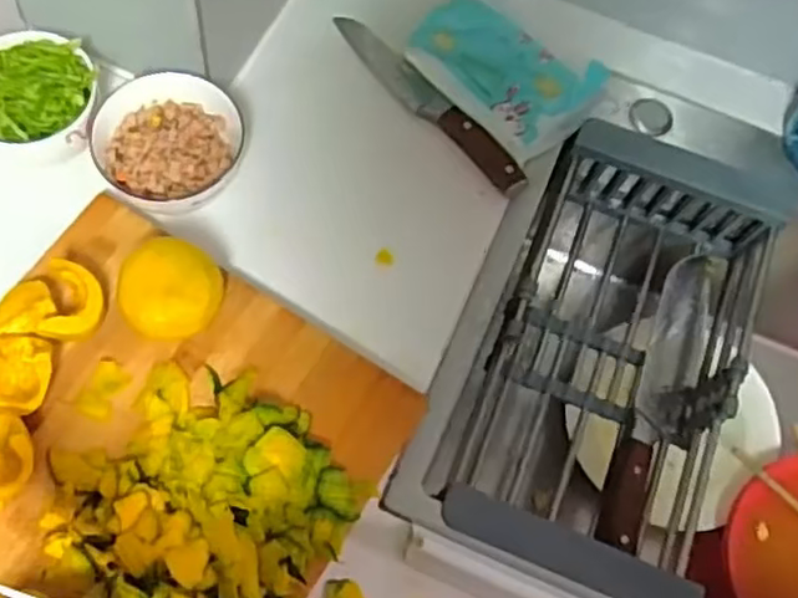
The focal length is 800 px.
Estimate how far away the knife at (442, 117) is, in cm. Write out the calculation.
Edges: (333, 18), (520, 185)
True span across the line of sight: about 21.2 cm
Span in pixels = sqrt((520 - 333)^2 + (185 - 18)^2) = 251 px
Depth = focal length * true span / span in pixels = 800 * 21.2 / 251 = 67.6 cm
